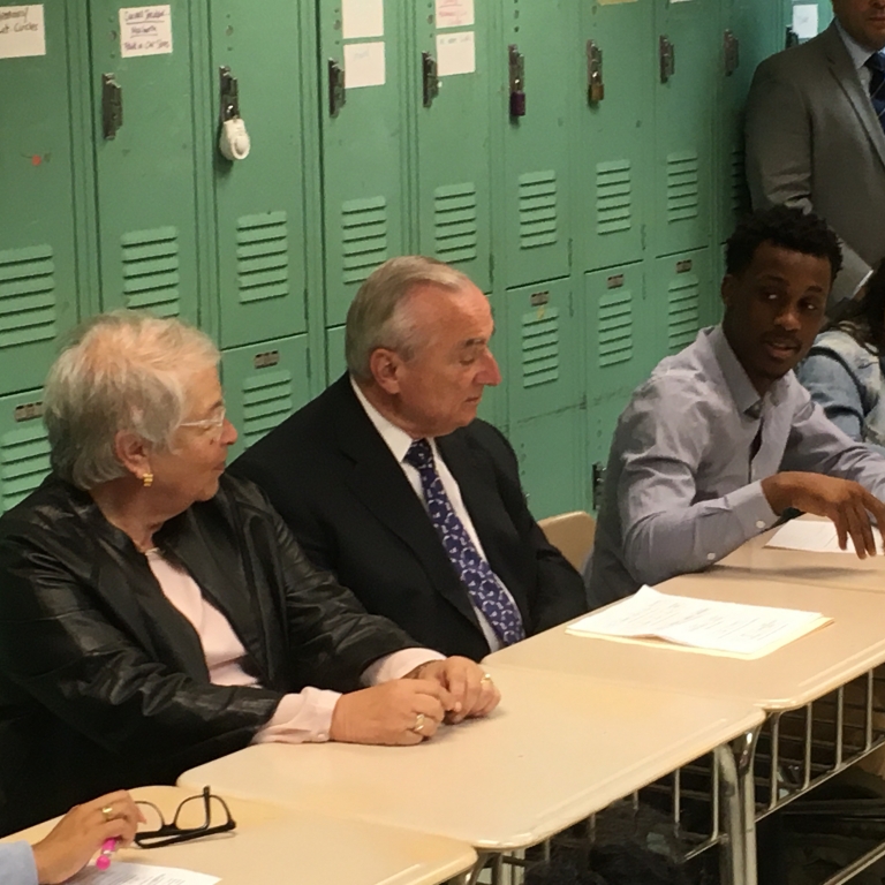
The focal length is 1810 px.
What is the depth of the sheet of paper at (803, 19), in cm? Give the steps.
Opposite edges: (799, 2), (799, 41)
Actual size ≈ 13.1 cm
Apparent size = 41 − 2 = 39 px
Depth = focal length × actual size ÷ apparent size = 1810 × 13.1 ÷ 39 = 608.0 cm
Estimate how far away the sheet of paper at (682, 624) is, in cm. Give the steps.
Opposite edges: (566, 631), (830, 620)
Actual size ≈ 38.8 cm
Apparent size = √((830 − 566)² + (631 − 620)²) = 264 px
Depth = focal length × actual size ÷ apparent size = 1810 × 38.8 ÷ 264 = 266.0 cm
